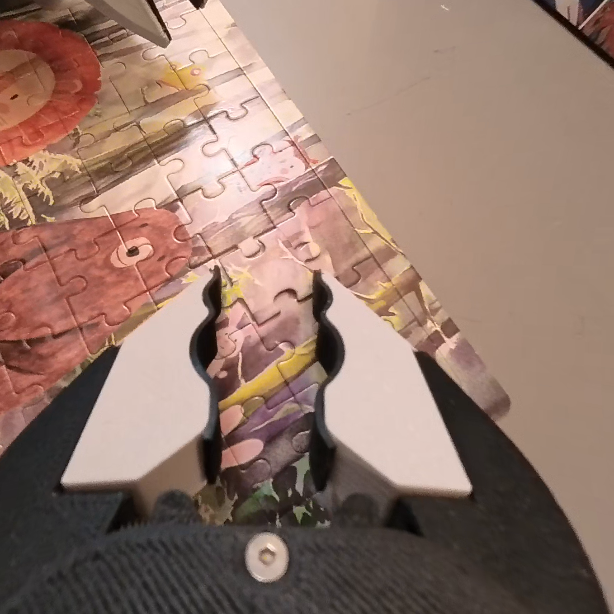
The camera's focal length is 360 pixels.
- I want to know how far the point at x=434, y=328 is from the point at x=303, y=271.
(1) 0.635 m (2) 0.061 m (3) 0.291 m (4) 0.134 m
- (2)
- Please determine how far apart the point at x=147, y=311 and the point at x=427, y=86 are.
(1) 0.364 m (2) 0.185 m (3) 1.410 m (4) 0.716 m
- (2)
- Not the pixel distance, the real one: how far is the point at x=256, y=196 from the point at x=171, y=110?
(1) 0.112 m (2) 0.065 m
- (2)
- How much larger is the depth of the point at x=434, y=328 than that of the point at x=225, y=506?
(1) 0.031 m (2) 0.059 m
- (1)
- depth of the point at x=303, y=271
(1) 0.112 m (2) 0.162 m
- (2)
